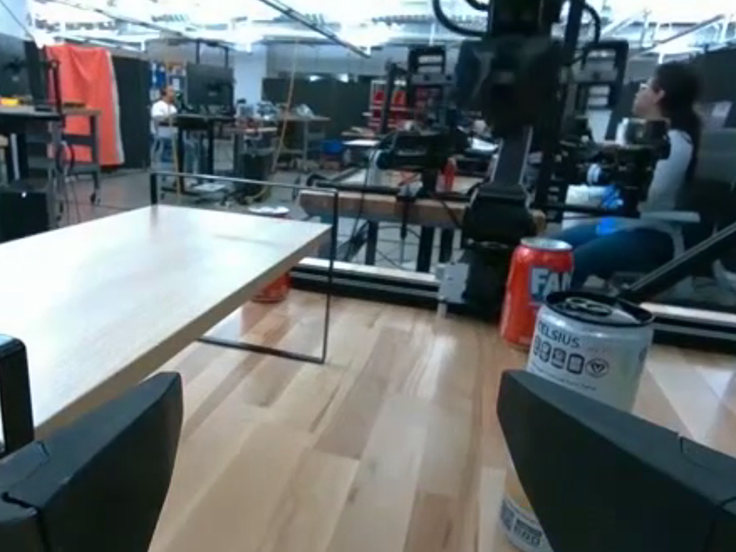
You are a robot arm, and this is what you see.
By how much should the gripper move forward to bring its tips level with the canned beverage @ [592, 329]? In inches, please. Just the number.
6.4
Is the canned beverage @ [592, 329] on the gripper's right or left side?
right
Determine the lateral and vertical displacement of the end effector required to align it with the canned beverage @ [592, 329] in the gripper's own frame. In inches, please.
5.6 right and 2.1 down
